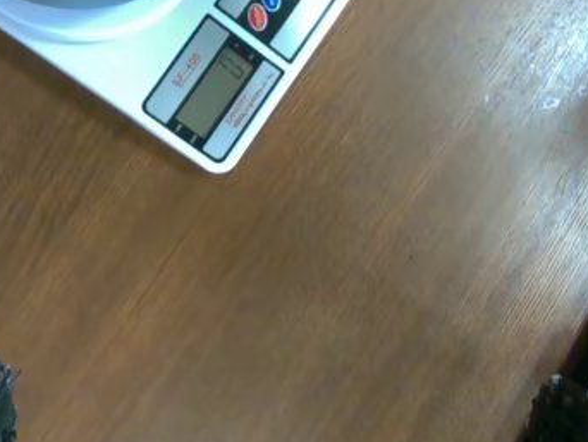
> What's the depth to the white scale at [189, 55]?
Around 31.9 centimeters
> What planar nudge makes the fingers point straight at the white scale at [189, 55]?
5.2 centimeters to the left, 0.9 centimeters up
